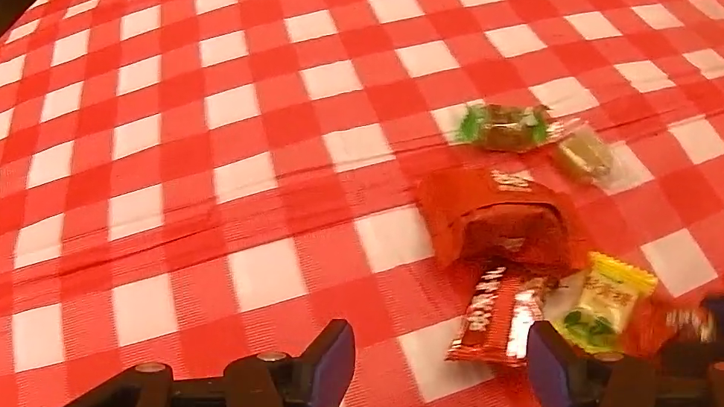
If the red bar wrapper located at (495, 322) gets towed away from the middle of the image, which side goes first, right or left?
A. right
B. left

A

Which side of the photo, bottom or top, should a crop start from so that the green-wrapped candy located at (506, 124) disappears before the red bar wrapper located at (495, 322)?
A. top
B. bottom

A

